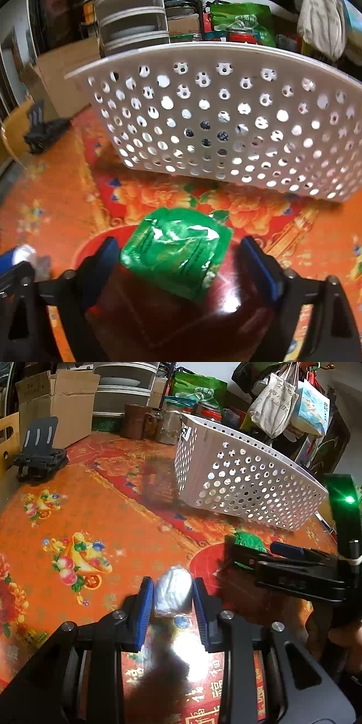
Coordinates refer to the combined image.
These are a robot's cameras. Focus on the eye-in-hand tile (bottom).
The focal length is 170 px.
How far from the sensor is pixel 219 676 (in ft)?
0.368

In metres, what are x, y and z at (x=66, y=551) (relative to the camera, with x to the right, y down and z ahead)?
(-0.117, 0.009, 0.147)

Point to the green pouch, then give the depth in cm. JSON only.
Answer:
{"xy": [249, 541], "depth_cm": 21.7}

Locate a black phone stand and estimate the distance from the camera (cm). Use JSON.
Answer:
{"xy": [37, 454], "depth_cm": 17.3}

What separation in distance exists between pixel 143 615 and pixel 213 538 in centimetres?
16.4

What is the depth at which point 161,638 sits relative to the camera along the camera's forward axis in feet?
0.409

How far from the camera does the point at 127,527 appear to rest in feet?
0.639

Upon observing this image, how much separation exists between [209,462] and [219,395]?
1.106 meters

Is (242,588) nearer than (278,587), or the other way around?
(278,587)

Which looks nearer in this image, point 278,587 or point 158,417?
point 278,587

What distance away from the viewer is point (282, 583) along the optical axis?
117mm

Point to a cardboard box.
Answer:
(57, 401)

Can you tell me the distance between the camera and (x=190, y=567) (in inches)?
7.26

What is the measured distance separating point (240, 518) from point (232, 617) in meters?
0.234

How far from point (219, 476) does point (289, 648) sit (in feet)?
0.638

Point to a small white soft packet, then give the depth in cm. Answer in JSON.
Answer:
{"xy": [173, 594], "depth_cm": 11.4}

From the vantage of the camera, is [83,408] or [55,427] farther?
[83,408]

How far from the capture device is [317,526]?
431 millimetres

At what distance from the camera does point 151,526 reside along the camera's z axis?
0.685 feet

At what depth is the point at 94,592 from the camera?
133mm

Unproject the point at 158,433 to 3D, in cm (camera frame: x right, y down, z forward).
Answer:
(-6.7, -33.7, 44.6)
